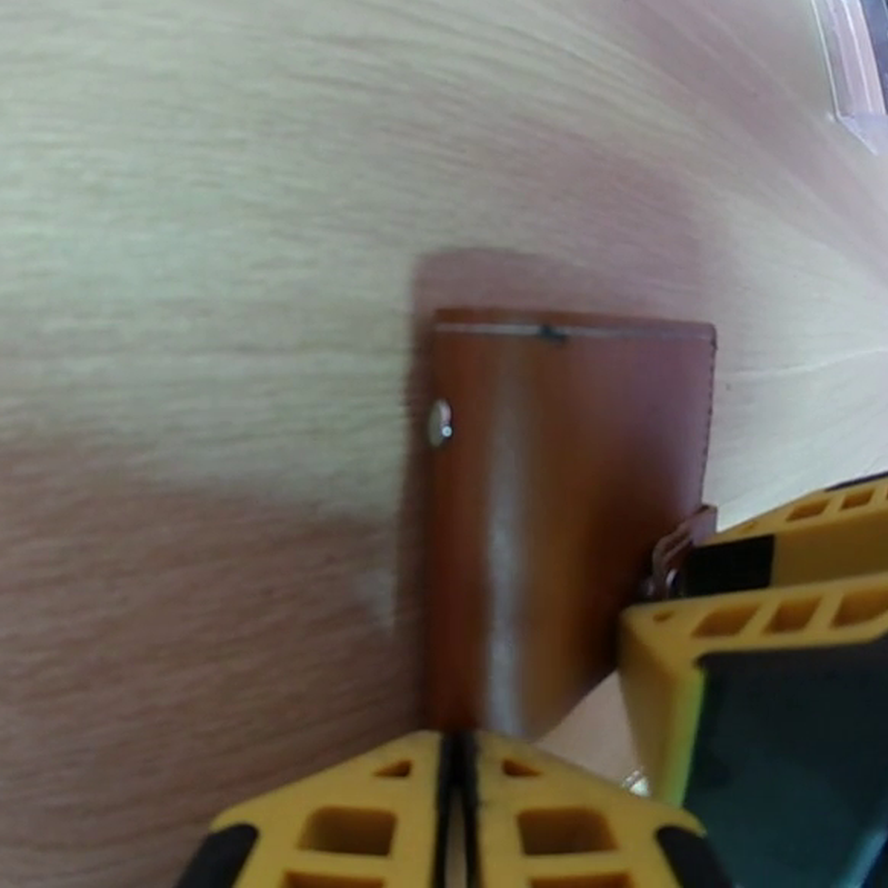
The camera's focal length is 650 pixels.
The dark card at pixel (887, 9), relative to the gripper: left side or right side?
right
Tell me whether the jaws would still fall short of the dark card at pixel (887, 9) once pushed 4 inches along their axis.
yep
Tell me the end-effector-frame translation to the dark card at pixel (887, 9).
right by 9.2 inches / up by 7.5 inches / forward by 9.1 inches
